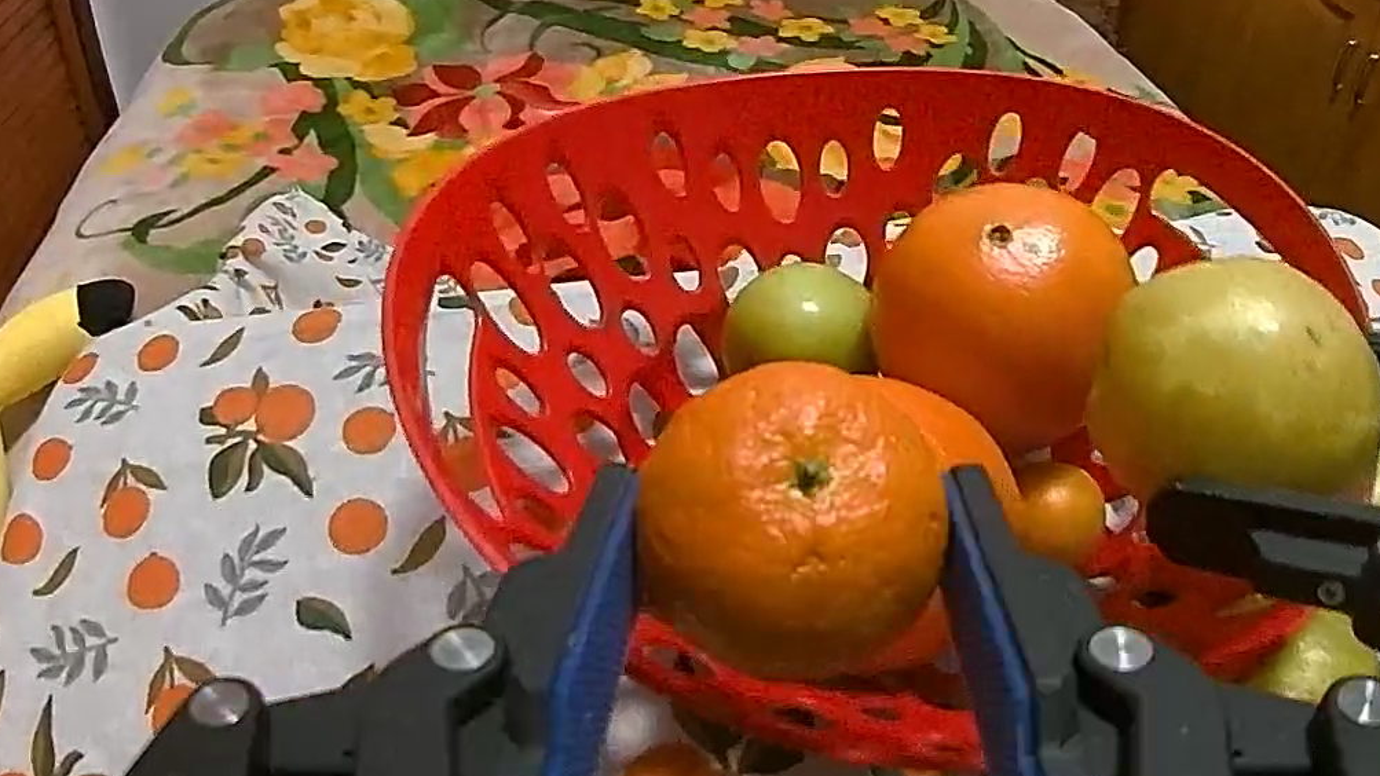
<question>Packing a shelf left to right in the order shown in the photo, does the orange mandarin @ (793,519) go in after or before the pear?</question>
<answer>before</answer>
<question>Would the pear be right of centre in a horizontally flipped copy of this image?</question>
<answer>no</answer>
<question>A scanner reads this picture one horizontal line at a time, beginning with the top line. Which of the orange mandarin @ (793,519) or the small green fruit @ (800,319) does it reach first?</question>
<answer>the small green fruit</answer>
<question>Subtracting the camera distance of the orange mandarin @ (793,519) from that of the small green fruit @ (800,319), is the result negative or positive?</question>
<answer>positive</answer>
